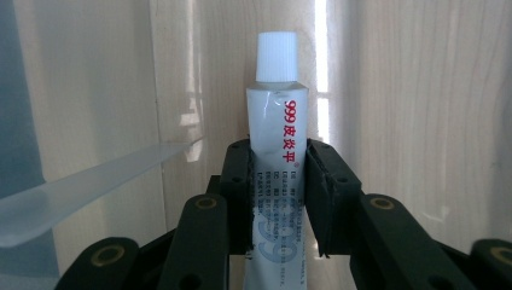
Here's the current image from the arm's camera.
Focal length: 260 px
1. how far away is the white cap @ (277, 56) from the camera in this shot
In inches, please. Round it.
3 in
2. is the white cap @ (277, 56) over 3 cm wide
nope
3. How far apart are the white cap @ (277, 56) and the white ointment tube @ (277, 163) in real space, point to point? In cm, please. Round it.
3 cm
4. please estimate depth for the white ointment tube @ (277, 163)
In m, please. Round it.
0.09 m
